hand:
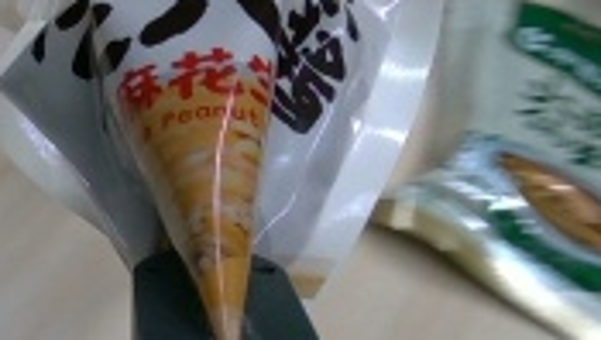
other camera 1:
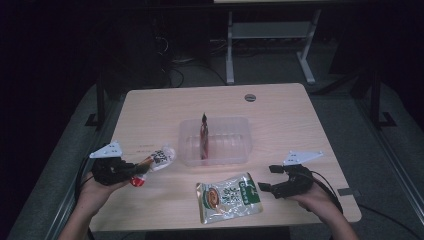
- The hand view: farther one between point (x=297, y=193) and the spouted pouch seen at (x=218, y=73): point (x=297, y=193)
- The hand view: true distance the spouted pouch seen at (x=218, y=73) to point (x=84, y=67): 3 cm
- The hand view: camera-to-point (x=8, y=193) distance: 23 cm
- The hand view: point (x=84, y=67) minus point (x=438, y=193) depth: -15 cm
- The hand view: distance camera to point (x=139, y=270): 11 cm
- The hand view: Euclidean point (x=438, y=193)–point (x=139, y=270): 17 cm
